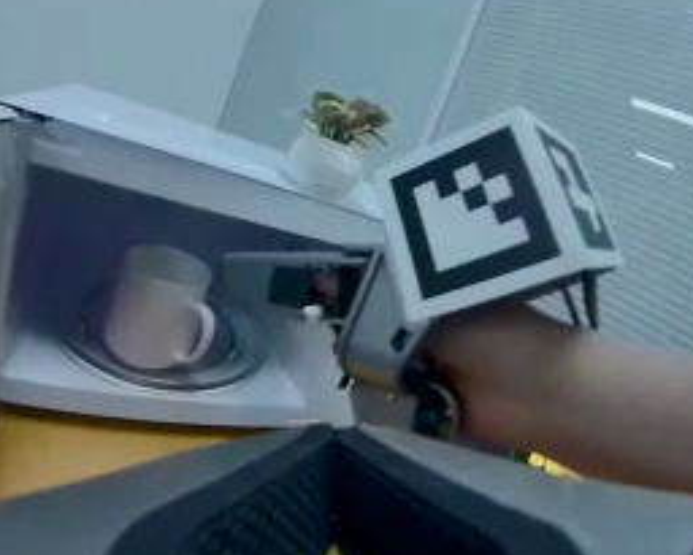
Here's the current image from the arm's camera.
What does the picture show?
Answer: A person's arm and a device with a marker cube are in front of an open microwave holding a mug.
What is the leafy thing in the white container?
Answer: It is a small potted plant.
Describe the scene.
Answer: An open white microwave sits on a yellowish surface with a pale mug on the round plate inside. A hand-held device topped by a cube with black-and-white markers reaches toward it from the right, with a person's arm behind it. A small potted plant stands on top of the microwave, and there are window blinds in the background.
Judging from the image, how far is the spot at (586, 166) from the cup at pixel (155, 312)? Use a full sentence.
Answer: The distance separating the spot at (586, 166) and the cup at pixel (155, 312) is roughly 94.8 cm.
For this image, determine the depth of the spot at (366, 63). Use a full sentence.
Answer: The spot at (366, 63) appears at a camera distance of 126.4 cm.
